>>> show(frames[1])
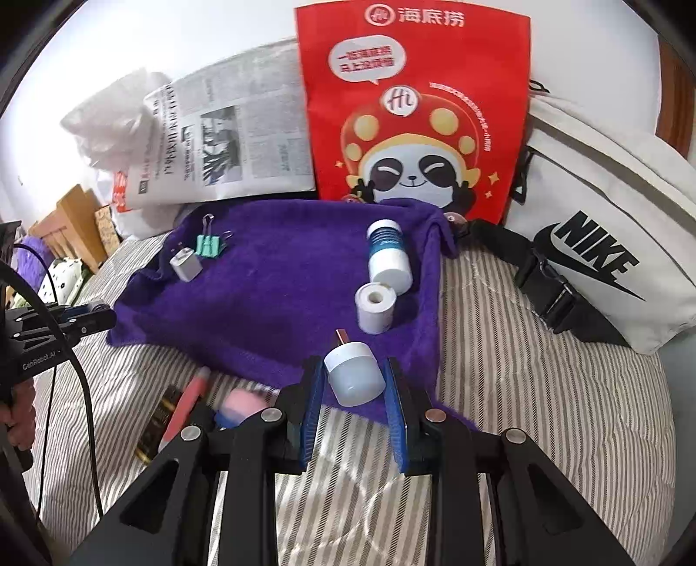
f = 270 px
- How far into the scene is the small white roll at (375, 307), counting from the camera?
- about 196 mm
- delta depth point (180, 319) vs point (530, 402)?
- about 75 mm
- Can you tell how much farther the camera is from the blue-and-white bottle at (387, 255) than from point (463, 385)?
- about 41 mm
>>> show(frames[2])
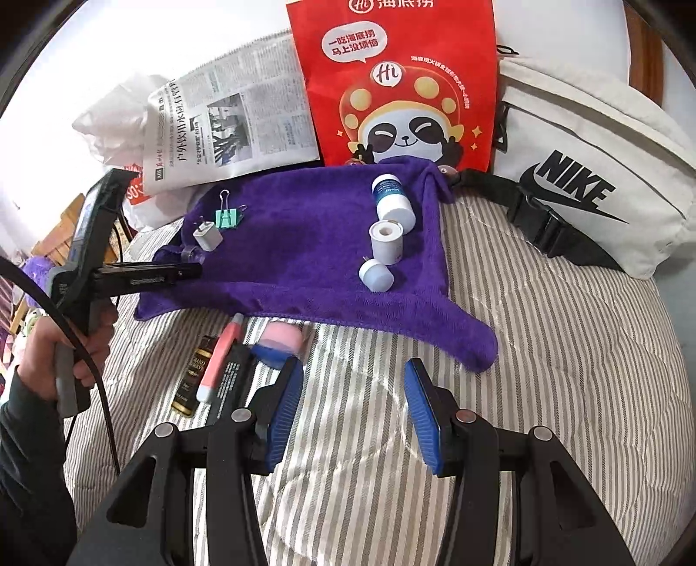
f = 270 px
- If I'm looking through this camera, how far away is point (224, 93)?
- about 256 mm
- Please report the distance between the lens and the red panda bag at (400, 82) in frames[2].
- about 227 mm
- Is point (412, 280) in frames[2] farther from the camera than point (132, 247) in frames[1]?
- no
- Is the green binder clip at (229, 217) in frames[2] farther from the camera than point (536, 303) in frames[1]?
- yes
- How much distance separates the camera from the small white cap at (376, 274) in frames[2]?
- about 212 mm
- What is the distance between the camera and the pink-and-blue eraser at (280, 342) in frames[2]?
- about 196 mm
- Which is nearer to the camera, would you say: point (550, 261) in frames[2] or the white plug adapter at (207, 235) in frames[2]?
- point (550, 261) in frames[2]
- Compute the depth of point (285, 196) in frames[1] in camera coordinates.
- about 318 mm
